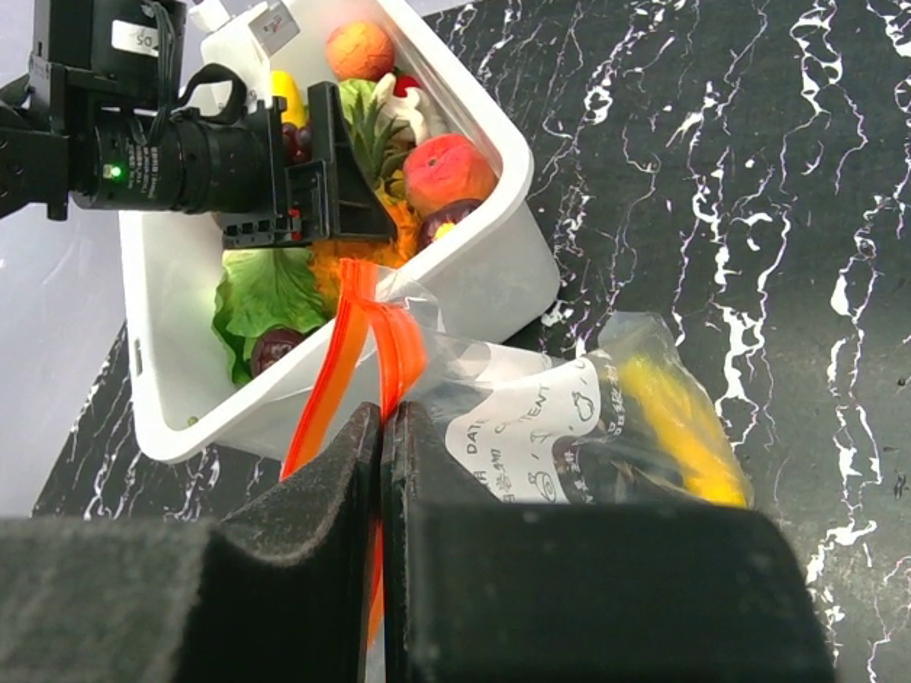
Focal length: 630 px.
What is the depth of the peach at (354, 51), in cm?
63.0
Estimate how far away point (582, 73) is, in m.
0.563
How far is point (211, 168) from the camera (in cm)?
37.5
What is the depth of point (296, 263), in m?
0.547
